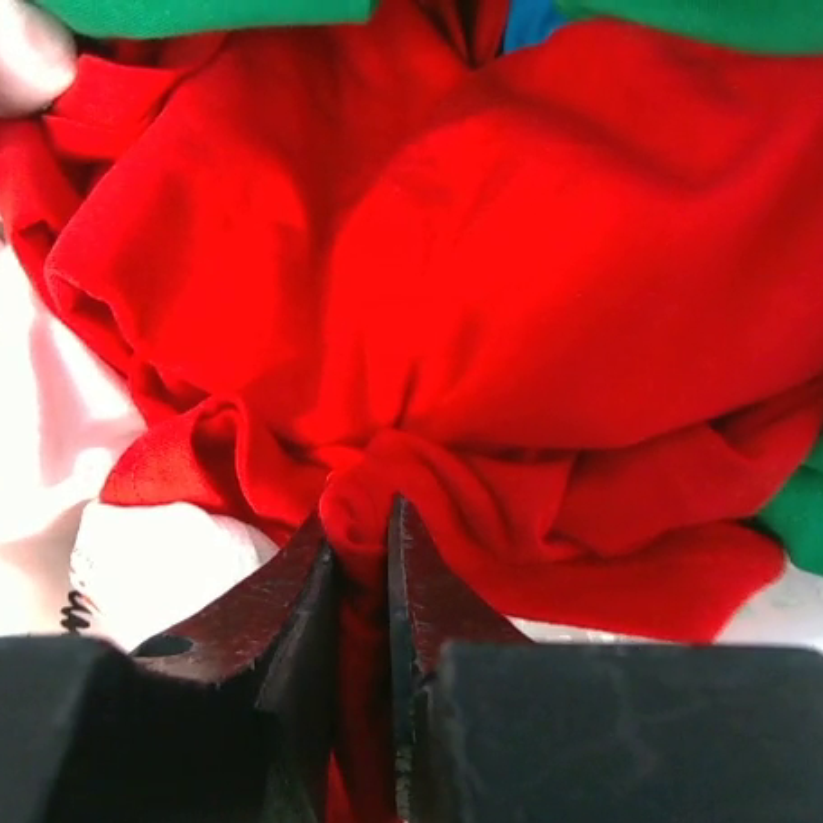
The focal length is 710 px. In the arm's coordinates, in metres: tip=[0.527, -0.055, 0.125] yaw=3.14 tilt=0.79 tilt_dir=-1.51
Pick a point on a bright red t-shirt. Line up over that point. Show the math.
Bright red t-shirt: at (524, 289)
Spot straight below the gripper: (368, 517)
Gap right in the picture ≈ 0.031 m
Gap up in the picture ≈ 0.045 m
Picture right, in the arm's axes = (cos(yaw), sin(yaw)) = (cos(3.14), sin(3.14)) = (-1.000, 0.002)
Picture up, in the arm's axes = (-sin(yaw), cos(yaw)) = (-0.002, -1.000)
Move = gap right × picture right + gap up × picture up = 0.031 × (-1.000, 0.002) + 0.045 × (-0.002, -1.000) = (-0.031, -0.045) m
Goal = tip + move = (0.527, -0.055) + (-0.031, -0.045) = (0.496, -0.100) m
Distance to move = √((-0.031)² + (-0.045)²) = 0.055 m
Lined up before the move (within 0.02 m)? 0.055 ≥ 0.02, so no
